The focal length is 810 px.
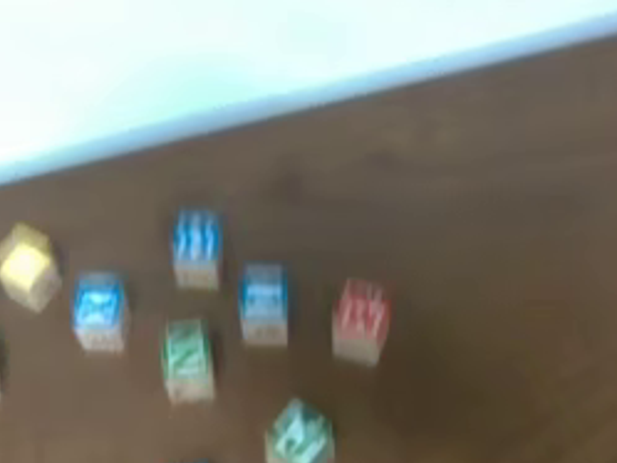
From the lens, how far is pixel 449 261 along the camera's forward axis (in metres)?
0.58

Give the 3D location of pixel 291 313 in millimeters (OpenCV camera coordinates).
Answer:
(-13, 57, 556)

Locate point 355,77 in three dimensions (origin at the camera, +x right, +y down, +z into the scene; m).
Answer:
(0.035, -0.124, 0.682)

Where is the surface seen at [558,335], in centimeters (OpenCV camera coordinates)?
(16.1, 6.9, 54.5)

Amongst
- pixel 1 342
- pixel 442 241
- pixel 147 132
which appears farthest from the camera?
pixel 147 132

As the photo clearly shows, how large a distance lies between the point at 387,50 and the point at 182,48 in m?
0.17

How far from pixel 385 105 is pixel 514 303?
0.21 meters

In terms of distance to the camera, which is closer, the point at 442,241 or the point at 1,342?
the point at 1,342

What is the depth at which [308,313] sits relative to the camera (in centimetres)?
55.6

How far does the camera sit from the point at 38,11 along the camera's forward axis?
1.781 feet

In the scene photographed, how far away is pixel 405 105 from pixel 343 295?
0.20 m

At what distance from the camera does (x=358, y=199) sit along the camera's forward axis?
620mm

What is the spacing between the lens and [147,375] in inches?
20.64

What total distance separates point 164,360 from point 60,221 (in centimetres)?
17.4

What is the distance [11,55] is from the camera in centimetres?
55.9

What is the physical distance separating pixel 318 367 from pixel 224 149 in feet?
0.70

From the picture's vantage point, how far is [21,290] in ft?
1.78

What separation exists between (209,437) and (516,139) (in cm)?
33.7

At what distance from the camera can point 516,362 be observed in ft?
1.75

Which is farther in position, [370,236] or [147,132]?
[147,132]

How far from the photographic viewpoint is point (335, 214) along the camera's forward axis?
0.61 meters

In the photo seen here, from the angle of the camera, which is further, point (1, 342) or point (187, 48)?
point (187, 48)

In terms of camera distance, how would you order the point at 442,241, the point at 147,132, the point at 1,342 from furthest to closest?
1. the point at 147,132
2. the point at 442,241
3. the point at 1,342
